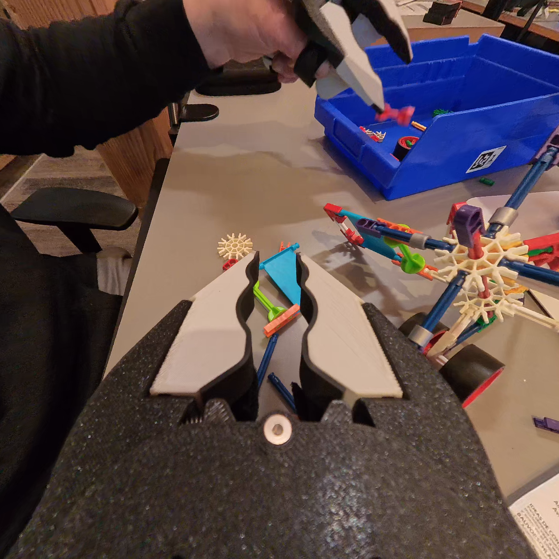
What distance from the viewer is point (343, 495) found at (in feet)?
0.14

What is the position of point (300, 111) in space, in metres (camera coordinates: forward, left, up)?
(0.451, -0.041, 0.323)

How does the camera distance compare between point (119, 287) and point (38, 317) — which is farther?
point (119, 287)

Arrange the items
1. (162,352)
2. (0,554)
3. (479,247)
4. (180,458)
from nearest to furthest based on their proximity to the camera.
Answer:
(180,458) → (162,352) → (479,247) → (0,554)

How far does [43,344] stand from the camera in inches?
8.50

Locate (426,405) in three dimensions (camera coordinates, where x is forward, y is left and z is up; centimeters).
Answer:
(6.0, -3.8, -3.2)

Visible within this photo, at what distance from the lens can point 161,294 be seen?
22.8 cm

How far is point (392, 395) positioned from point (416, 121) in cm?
52.6

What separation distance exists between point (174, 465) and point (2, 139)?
0.44 metres

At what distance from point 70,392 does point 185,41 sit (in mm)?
382

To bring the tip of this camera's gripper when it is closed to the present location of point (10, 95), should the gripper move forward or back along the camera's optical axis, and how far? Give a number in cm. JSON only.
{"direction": "forward", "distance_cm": 10.5}

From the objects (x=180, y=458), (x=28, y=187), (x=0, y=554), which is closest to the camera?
(x=180, y=458)

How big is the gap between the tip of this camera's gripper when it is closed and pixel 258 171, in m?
0.24

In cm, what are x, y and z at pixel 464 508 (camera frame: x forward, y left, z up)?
(4.1, -3.2, -4.0)

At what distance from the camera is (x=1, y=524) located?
18.3 cm

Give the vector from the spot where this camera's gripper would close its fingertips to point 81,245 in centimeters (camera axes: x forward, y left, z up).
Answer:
(39.1, 46.0, 6.3)

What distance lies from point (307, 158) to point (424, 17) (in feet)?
2.17

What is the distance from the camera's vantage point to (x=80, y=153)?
6.036 feet

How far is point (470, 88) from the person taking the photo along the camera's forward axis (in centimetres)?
40.2

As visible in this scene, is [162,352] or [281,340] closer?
[162,352]

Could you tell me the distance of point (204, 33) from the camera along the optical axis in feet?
0.81

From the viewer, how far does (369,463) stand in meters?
0.05

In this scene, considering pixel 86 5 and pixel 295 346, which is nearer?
pixel 295 346

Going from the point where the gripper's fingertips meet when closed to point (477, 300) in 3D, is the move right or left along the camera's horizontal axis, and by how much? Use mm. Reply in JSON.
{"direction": "right", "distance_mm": 138}

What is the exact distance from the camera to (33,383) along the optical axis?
202 millimetres

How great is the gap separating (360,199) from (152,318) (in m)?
0.28

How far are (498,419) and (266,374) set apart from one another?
17.2cm
